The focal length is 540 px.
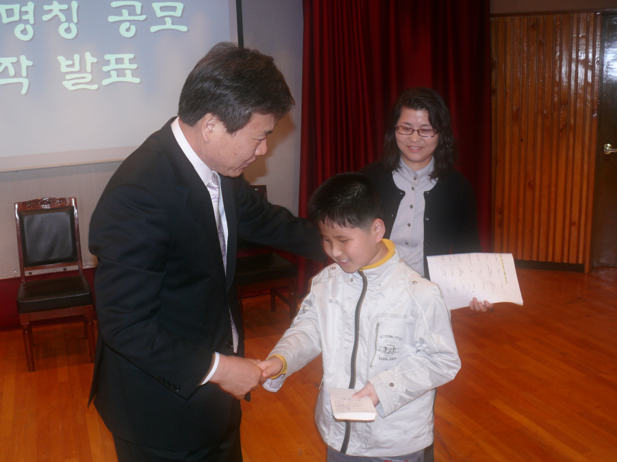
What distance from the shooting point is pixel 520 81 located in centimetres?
468

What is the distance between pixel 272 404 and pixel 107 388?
1.58 meters

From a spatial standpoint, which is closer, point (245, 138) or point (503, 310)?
point (245, 138)

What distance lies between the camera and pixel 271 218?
5.84ft

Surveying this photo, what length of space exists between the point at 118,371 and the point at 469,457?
65.7 inches

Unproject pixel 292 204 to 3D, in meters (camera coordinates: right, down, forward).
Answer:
(-0.13, -0.22, 4.57)

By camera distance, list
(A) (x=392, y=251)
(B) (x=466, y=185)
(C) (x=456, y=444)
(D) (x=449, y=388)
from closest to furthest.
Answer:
(A) (x=392, y=251) < (B) (x=466, y=185) < (C) (x=456, y=444) < (D) (x=449, y=388)

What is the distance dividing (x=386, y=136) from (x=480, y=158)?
2853 mm

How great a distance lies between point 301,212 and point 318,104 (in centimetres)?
86

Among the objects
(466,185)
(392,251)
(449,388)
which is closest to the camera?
(392,251)

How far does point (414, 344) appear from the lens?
4.69 feet

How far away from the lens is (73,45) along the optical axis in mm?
3473

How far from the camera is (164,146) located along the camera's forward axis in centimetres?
132

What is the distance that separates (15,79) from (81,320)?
158cm

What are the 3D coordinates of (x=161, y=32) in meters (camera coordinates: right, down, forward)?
(-0.99, -1.33, 3.63)

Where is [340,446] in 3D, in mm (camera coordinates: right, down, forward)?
(86, 578, 1441)

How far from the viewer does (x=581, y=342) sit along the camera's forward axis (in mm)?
3413

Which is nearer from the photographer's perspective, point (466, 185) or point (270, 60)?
point (270, 60)

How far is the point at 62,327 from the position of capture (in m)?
3.99

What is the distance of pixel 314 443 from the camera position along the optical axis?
96.7 inches

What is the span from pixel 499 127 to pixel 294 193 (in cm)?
190

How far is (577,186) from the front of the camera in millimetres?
4632

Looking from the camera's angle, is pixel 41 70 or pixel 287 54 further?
pixel 287 54
